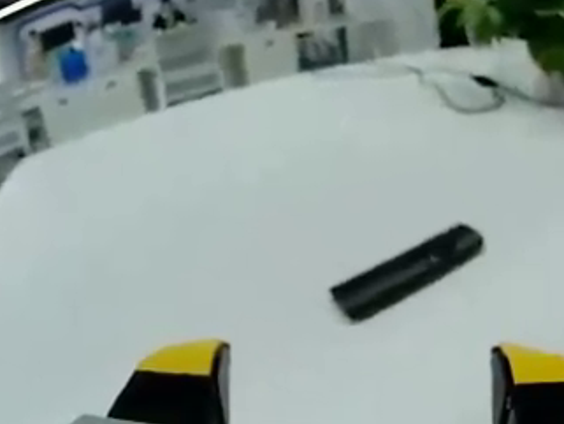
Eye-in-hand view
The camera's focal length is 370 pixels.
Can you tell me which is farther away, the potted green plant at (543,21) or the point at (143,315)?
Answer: The potted green plant at (543,21) is deeper.
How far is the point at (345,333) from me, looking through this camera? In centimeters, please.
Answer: 27.6 cm, roughly.
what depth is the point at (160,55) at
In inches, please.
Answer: 92.2 in or so.
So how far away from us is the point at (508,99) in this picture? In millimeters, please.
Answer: It's 642 mm away.
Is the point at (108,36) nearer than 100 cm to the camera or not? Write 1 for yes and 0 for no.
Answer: 0
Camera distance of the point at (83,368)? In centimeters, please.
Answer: Roughly 28.1 cm from the viewpoint.
